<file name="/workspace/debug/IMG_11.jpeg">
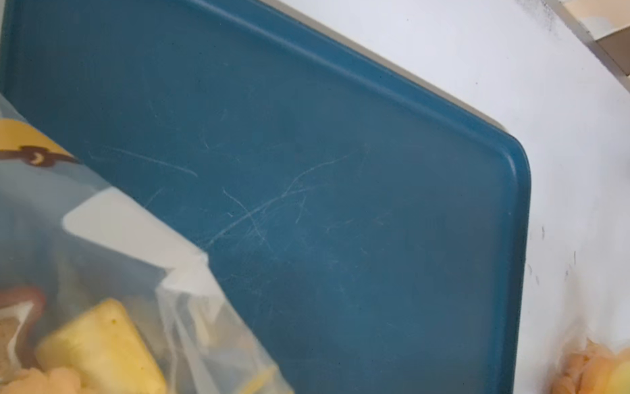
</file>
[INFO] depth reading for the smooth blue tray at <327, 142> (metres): 0.266
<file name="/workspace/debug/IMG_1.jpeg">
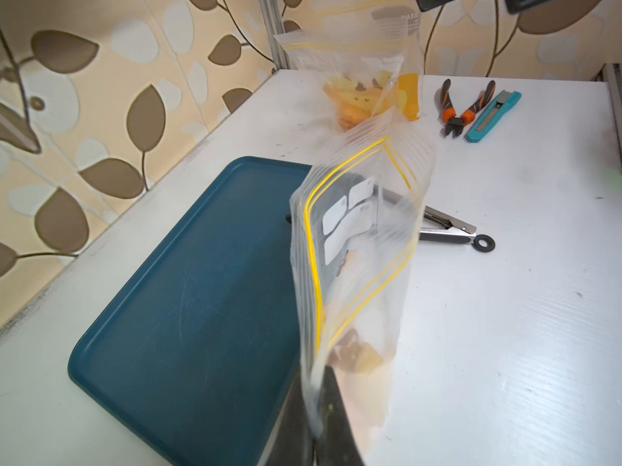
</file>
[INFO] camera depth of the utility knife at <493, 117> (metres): 0.422
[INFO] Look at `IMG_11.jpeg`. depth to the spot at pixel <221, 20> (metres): 0.229
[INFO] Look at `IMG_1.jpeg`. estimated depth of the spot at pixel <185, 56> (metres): 0.536
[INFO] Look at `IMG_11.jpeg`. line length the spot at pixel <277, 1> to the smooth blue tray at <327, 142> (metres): 0.074
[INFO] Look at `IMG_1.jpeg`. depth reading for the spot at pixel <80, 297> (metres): 0.380
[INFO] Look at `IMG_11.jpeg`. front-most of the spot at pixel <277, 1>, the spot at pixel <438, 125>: spot at pixel <277, 1>
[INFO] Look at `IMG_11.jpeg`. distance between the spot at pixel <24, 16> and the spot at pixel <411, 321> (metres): 0.264
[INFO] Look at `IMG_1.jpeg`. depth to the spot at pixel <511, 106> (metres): 0.430
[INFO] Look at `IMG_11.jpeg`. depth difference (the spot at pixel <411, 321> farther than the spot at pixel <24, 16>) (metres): 0.133
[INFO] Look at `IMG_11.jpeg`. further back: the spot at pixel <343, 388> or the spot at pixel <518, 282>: spot at pixel <518, 282>
